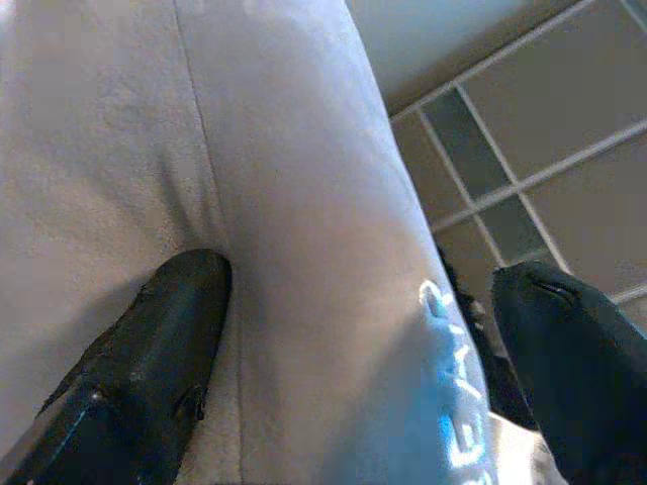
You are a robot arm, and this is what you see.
How far back from the lens is the spot at (380, 346)?

Approximately 8.5cm.

how far away is the spot at (133, 25) from the camera in this shot

Estimated at 11.1cm.

In this picture, how far from the camera is the spot at (345, 155)?

That's 10.1cm.

Tell me whether the spot at (223, 132) is closer to the camera than the spot at (559, 448).

No.

Find the depth of the spot at (309, 313).

The camera is 8.9cm from the spot at (309, 313).

